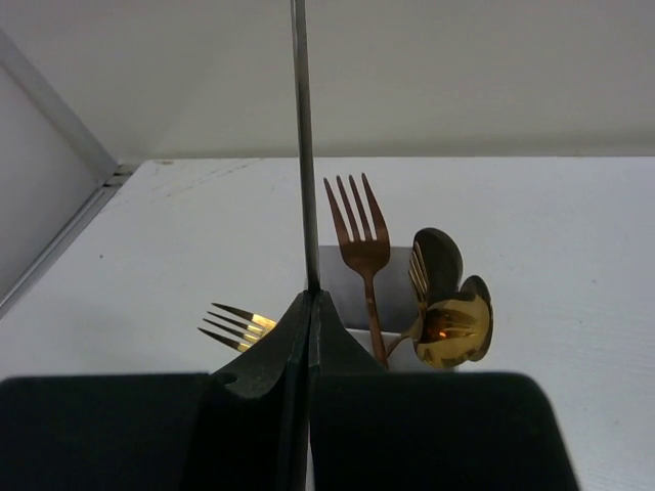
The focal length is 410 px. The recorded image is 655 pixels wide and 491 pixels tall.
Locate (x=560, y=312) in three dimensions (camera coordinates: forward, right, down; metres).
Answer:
(0.323, 0.186, 0.051)

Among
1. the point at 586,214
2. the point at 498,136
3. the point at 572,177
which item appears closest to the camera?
the point at 586,214

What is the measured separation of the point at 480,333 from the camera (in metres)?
0.18

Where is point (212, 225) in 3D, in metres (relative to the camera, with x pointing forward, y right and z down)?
(0.520, -0.150, -0.030)

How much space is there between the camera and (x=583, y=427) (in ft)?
0.88

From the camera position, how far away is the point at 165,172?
64.2cm

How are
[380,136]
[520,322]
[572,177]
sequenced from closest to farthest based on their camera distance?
[520,322] → [572,177] → [380,136]

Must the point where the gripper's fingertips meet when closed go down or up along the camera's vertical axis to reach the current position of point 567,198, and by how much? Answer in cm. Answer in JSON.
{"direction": "up", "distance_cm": 6.8}

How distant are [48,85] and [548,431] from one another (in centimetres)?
79.5

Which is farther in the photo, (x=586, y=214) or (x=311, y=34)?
(x=311, y=34)

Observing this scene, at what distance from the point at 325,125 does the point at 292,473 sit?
1.623 feet

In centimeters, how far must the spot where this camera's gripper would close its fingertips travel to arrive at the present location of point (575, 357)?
24.8

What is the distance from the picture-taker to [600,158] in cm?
41.2

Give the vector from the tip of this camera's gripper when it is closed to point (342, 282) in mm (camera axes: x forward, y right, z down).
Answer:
(117, 14, 3)

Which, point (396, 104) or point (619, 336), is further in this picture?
point (396, 104)

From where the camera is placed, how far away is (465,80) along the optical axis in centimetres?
41.7

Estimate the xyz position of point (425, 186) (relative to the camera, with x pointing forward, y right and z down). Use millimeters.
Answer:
(456, 108, -70)

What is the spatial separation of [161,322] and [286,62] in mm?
324

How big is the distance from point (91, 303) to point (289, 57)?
37.5cm

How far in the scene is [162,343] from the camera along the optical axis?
41.7 centimetres

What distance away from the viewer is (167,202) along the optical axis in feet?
1.92

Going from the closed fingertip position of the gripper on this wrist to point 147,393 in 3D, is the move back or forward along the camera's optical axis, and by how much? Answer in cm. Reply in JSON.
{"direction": "back", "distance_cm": 11.6}

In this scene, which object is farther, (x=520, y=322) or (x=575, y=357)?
(x=520, y=322)

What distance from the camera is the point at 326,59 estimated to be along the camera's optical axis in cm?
44.4

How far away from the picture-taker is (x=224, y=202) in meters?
0.55

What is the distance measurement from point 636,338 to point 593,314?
3.1 cm

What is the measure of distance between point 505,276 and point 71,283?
1.712 ft
